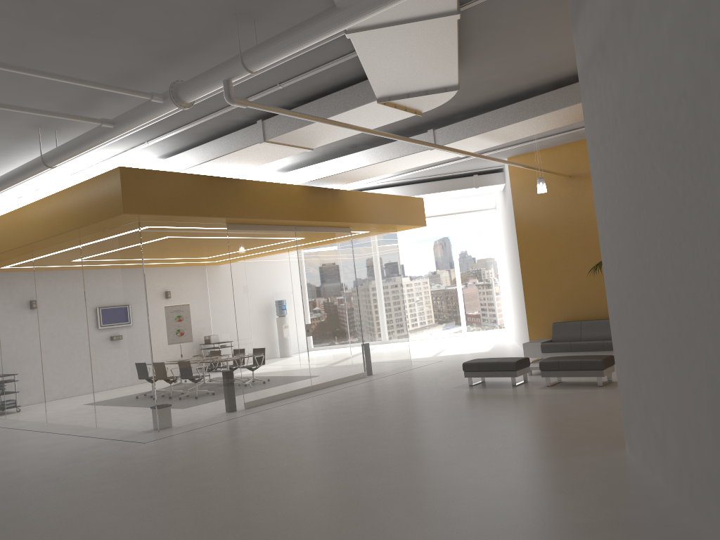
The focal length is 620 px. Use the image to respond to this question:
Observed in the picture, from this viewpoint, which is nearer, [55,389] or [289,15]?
[289,15]

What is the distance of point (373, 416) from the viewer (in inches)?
352

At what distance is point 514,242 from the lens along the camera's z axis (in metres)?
14.7

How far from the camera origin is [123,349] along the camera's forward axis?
10103mm

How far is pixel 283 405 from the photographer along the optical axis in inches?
429

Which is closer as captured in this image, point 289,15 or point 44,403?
point 289,15

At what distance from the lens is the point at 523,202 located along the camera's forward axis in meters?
13.9

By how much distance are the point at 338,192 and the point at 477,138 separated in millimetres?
3686

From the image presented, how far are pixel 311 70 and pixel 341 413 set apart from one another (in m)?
4.99

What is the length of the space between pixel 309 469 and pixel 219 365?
14.9 feet

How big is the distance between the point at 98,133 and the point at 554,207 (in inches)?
371

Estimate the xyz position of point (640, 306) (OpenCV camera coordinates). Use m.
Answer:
(2.19, 0.29, 4.88)

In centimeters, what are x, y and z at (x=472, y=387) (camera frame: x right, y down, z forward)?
(190, 199, 1055)

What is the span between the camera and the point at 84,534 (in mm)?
5197

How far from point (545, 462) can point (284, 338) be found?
681 centimetres

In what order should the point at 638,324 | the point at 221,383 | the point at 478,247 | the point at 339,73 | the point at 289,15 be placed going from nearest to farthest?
1. the point at 638,324
2. the point at 289,15
3. the point at 339,73
4. the point at 221,383
5. the point at 478,247

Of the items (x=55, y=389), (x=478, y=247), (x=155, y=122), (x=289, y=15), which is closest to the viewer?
(x=289, y=15)

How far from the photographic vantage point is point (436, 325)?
22246mm

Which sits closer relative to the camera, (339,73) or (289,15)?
(289,15)

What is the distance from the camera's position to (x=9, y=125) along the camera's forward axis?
830 cm

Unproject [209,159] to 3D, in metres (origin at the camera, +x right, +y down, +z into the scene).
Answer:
(-2.37, -1.73, 9.79)

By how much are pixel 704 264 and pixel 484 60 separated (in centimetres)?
505

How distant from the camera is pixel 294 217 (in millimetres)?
11675
